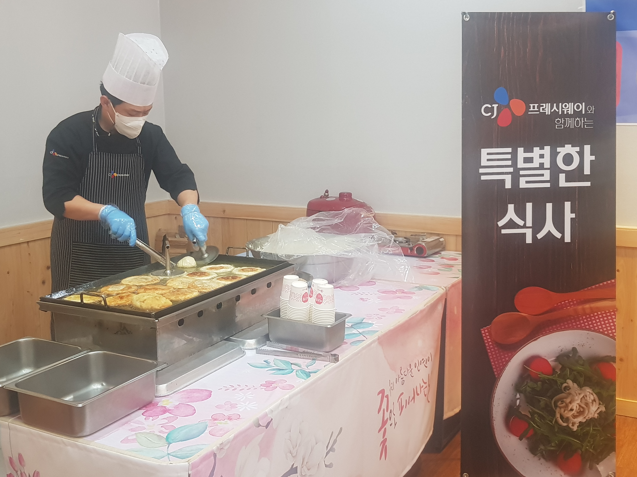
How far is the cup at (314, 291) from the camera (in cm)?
153.4
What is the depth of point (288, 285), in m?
1.534
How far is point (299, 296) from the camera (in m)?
1.472
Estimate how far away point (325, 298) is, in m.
1.448
